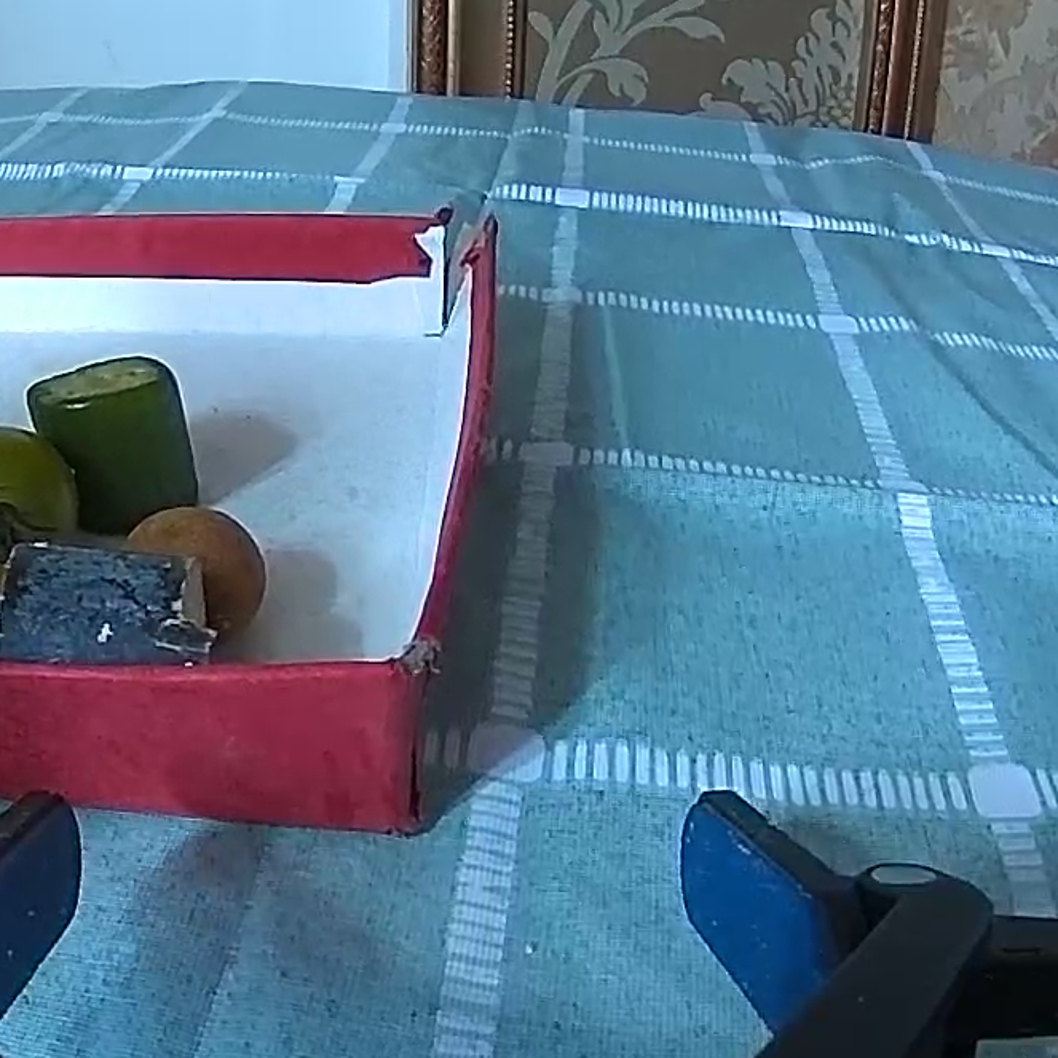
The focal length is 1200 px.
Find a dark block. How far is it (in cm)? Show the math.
Position in the image: (78, 605)
Opposite edges: (1, 601), (203, 610)
Apparent size = sqrt((203 - 1)**2 + (610 - 601)**2) = 202 px
True size ~ 3.2 cm
Distance = focal length * true size / apparent size = 1200 * 3.2 / 202 = 19.0 cm
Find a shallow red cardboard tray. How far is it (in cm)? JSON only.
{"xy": [310, 310], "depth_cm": 32.7}
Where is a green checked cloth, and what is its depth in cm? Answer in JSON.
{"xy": [904, 505], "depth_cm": 26.5}
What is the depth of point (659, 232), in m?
0.425
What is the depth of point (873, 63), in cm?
82.9
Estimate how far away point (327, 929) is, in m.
0.167
